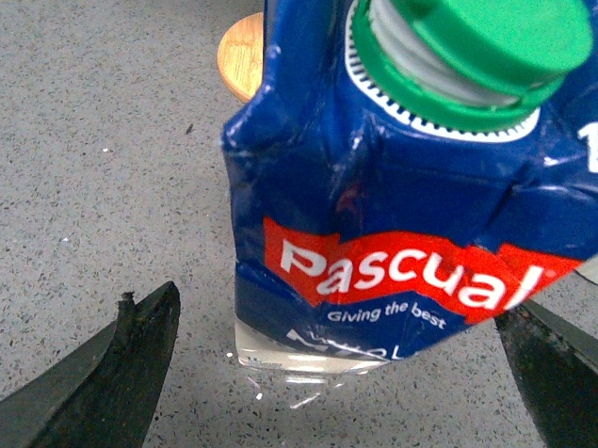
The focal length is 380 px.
Which is at a greater distance from the camera, pixel (337, 296) or pixel (407, 383)?
=> pixel (407, 383)
What distance separates pixel (48, 58) from the camera? Answer in m.
=> 0.312
Need the camera-distance difference: pixel (193, 16) minus pixel (541, 358). Answer in m.
=> 0.280
If I'm looking through this camera, how far away is pixel (93, 136)? Answer in m.
=> 0.276
Estimate the camera's range to pixel (79, 292). Answer in m.
=> 0.218
how far is pixel (541, 358) from pixel (79, 292) in real life
Answer in m.
=> 0.228
From pixel (48, 58), how far is pixel (337, 296)? Answer in m.
=> 0.359
Now find how far pixel (407, 383) is from pixel (193, 16). Answer in m.
=> 0.365
